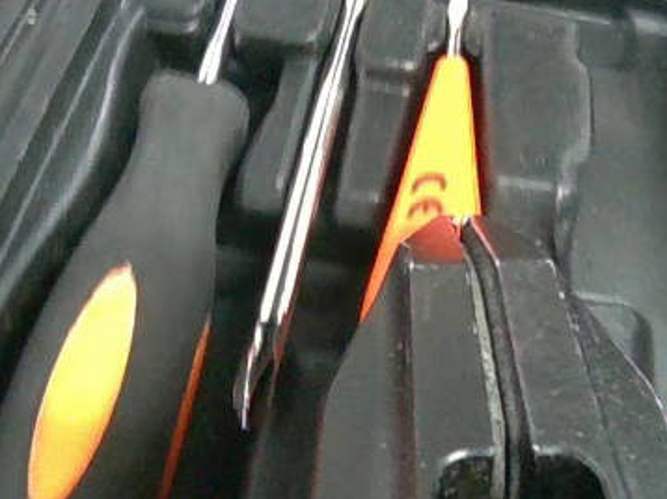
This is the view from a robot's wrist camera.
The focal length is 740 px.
Input: please estimate depth for the spot at 386,88
(Unit: centimeters)
Output: 12.7
Input: Between the spot at 664,60 and the spot at 140,108, what's closest to the camera?
Output: spot at 140,108
Input: Find the depth of the spot at 366,276. (Unit: centimeters)
Output: 11.9
Input: Check which of the spot at 472,15 and the spot at 300,388 is farther from the camera.
Output: spot at 472,15
Input: Camera-to-spot at 556,183 range (centimeters)?
Output: 11.6
